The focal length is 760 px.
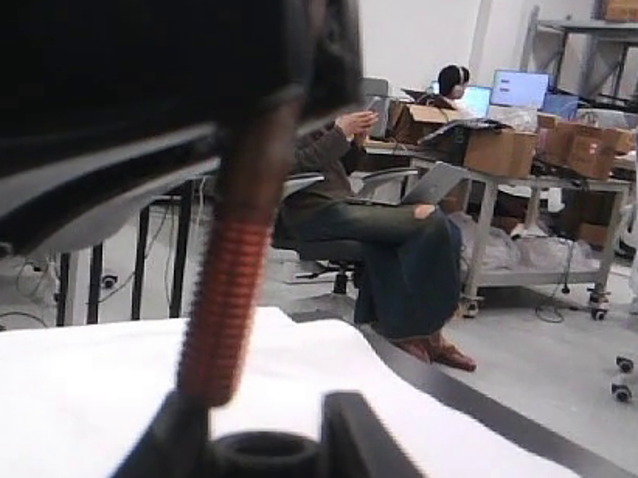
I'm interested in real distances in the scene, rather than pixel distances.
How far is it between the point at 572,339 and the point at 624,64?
3.53 m

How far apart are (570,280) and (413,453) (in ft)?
12.16

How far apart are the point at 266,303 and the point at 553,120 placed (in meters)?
1.74

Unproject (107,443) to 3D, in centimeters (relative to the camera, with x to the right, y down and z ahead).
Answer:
(-14.3, 13.8, 50.8)

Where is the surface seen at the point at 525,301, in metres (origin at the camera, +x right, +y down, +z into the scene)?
(1.092, 0.334, 4.142)

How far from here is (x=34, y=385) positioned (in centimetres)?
57.7

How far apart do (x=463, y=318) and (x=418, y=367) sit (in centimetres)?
298.7

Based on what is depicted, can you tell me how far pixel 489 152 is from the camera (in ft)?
11.93

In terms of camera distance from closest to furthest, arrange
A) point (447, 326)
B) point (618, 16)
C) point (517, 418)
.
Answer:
1. point (517, 418)
2. point (447, 326)
3. point (618, 16)

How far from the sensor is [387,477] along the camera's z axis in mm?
90

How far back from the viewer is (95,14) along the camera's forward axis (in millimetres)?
97

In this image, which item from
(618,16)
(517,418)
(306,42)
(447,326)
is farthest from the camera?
(618,16)

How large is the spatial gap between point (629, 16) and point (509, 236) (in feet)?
10.81

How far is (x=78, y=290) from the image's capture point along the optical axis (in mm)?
1909

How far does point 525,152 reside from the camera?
3.61 meters

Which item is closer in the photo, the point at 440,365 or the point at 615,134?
the point at 440,365

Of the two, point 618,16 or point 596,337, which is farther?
point 618,16

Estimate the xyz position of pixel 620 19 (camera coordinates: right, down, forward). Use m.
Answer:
(2.392, -1.753, 6.287)

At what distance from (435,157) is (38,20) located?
147.47 inches

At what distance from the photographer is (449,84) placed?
5.78 meters

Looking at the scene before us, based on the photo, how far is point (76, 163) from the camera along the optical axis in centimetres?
10.4

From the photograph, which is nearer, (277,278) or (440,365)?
(440,365)

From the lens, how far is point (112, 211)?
0.14 m
